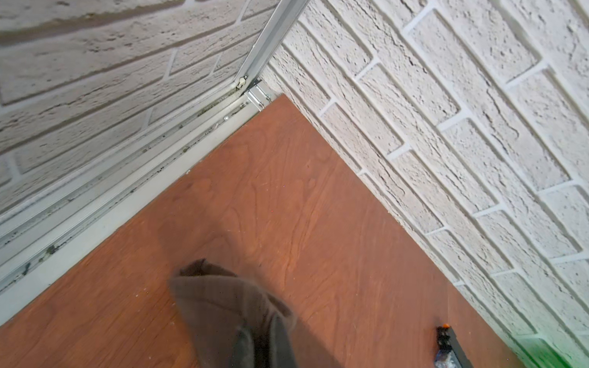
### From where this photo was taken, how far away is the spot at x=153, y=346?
Around 8.8 inches.

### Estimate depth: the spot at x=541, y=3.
Around 13.5 inches.

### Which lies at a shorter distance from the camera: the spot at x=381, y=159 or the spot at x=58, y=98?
The spot at x=58, y=98.

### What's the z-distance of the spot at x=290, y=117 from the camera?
Around 19.3 inches.

